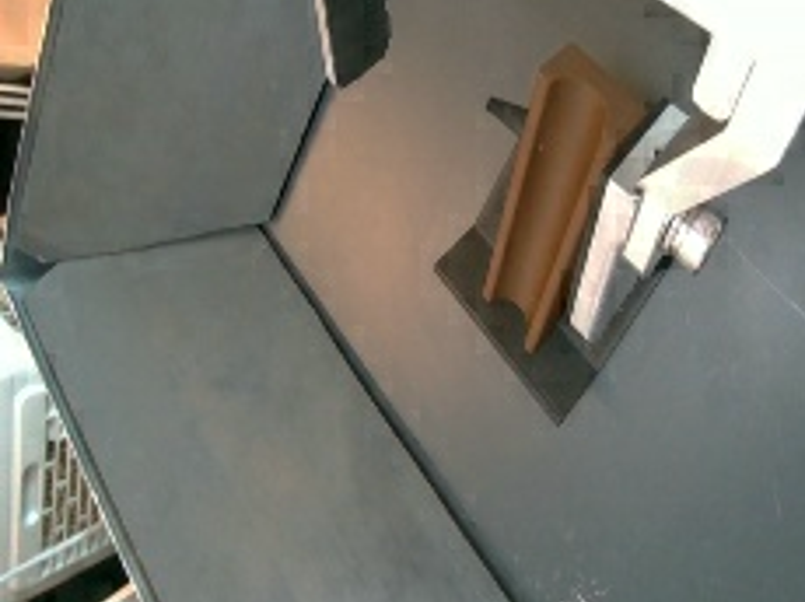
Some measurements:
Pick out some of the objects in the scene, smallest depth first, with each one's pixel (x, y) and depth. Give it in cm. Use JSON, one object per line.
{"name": "brown half-pipe block", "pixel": [579, 117], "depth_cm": 27.1}
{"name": "black plastic base", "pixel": [565, 365], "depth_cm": 36.8}

